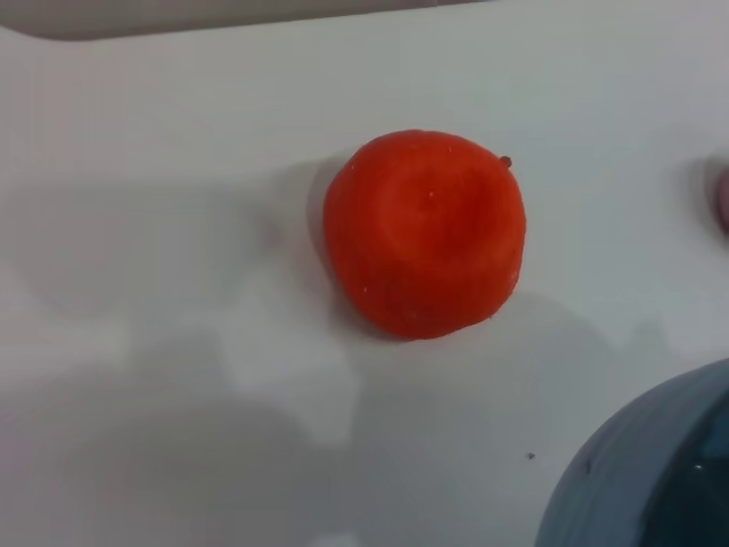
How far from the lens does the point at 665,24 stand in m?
0.414

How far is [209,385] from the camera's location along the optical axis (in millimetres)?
260

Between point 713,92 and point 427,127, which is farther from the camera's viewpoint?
point 713,92

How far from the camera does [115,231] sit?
0.269 m

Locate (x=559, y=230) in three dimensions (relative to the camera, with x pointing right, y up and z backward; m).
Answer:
(0.098, 0.022, -0.336)

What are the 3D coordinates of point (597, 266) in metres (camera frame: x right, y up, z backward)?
(0.116, 0.005, -0.336)

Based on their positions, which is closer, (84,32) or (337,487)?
(337,487)

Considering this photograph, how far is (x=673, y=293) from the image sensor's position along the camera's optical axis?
34.5 cm

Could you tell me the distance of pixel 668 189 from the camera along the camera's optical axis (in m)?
0.368

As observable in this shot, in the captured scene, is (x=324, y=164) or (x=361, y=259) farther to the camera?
(x=324, y=164)

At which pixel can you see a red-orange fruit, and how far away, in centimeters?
[425, 234], 25.6 centimeters

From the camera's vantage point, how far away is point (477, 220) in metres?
0.260

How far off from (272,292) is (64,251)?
0.259 feet

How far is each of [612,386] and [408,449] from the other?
0.342ft

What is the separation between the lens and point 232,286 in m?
0.276

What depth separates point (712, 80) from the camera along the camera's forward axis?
0.410m

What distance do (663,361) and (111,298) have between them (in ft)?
0.811

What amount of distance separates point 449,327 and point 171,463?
0.369ft
